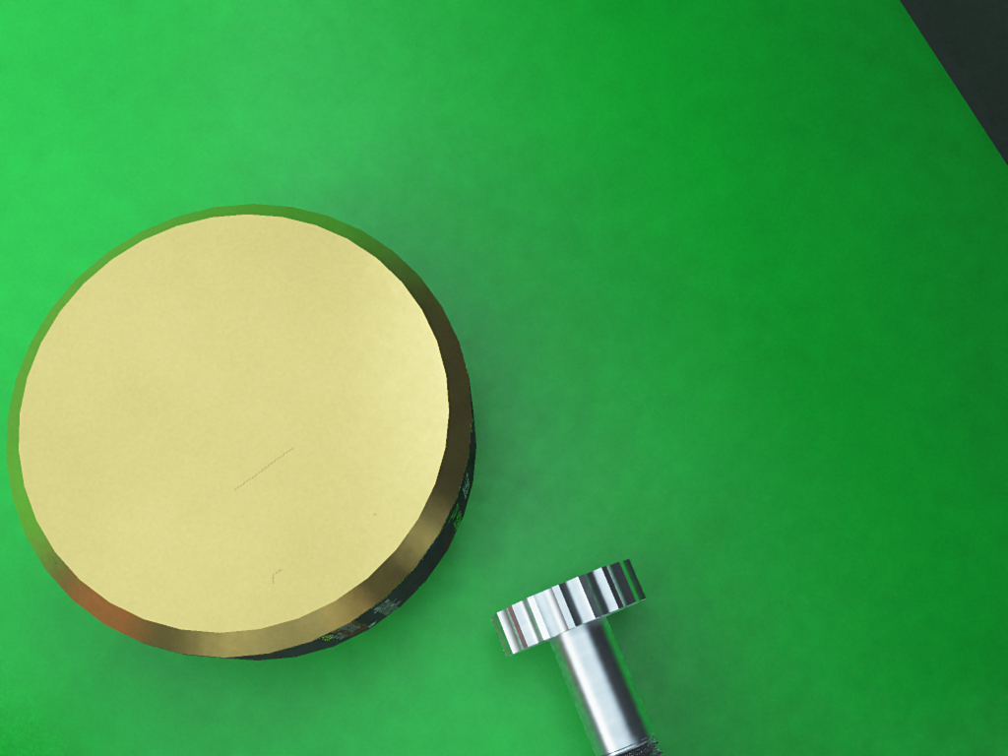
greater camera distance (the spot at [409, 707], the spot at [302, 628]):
The spot at [409, 707]
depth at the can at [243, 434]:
19 centimetres
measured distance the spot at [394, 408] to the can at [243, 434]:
3 centimetres
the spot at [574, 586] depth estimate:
19 centimetres
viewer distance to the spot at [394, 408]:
19 centimetres
